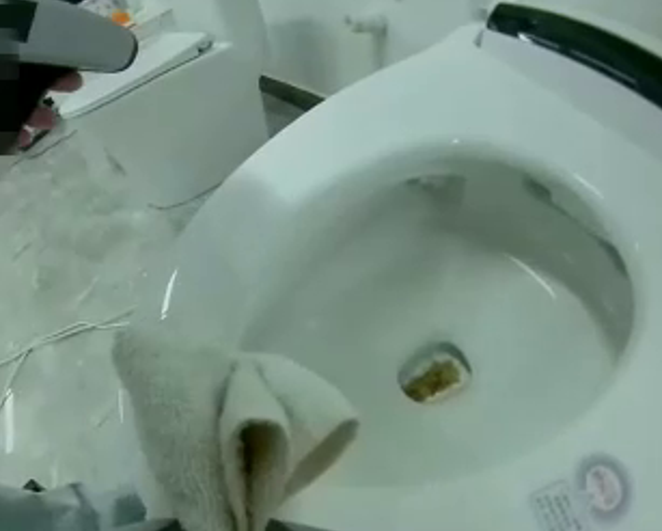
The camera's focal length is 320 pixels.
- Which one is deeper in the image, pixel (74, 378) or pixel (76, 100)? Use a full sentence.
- Depth comparison of pixel (76, 100) and pixel (74, 378): the farther is pixel (76, 100).
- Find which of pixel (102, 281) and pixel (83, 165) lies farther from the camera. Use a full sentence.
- Between pixel (102, 281) and pixel (83, 165), the object deeper in the scene is pixel (83, 165).
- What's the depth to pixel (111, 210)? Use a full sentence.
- Along the camera's viewing axis, pixel (111, 210) is 106.2cm out.
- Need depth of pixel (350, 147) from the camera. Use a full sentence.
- The estimated depth of pixel (350, 147) from the camera is 26.9cm.
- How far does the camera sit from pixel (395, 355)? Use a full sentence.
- Measured from the camera, pixel (395, 355) is 42.2cm away.
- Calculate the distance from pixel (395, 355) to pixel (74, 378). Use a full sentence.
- The estimated distance from pixel (74, 378) to pixel (395, 355) is 74.1cm.
